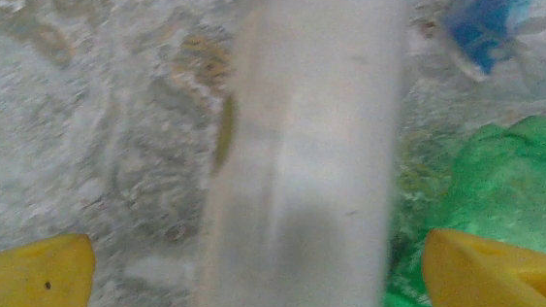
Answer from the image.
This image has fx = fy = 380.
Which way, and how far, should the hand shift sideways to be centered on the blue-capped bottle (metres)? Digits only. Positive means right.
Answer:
+0.103
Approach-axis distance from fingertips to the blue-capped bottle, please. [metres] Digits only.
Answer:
0.092
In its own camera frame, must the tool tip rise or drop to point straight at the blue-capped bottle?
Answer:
up
